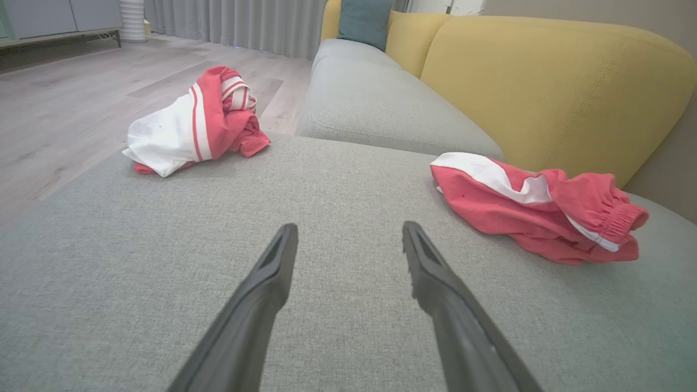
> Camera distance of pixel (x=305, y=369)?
167 millimeters.
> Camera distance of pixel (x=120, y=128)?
1109 millimeters.
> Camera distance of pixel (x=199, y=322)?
175 millimeters.
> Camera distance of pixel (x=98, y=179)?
280 millimeters.
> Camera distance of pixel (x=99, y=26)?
1960 millimeters.
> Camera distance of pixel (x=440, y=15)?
1525 millimeters.
